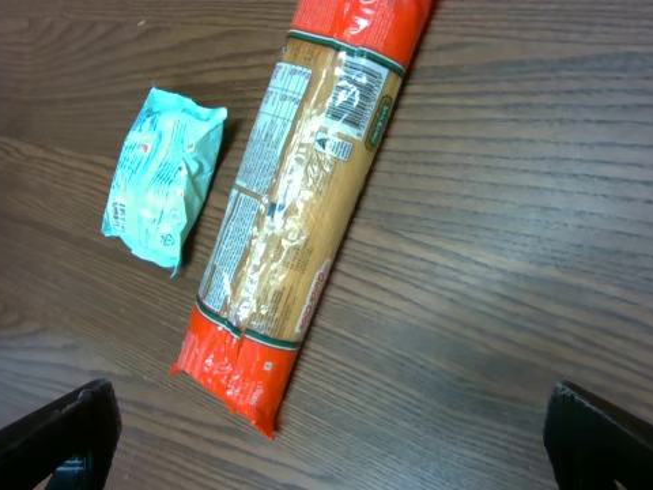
Query: depth of the spot at (154, 112)
A) 19.7 cm
B) 7.0 cm
C) 32.9 cm
D) 11.8 cm
Result: C)
Query: the depth at the spot at (94, 158)?
A) 59.9 cm
B) 39.4 cm
Result: B)
Query: Estimate the distance from the camera to the spot at (333, 91).
A) 16.7 cm
B) 25.6 cm
Result: B)
Query: Along the viewing direction, how far away is the spot at (638, 377)?
A) 21.8 cm
B) 37.5 cm
C) 7.4 cm
D) 12.7 cm
Result: A)
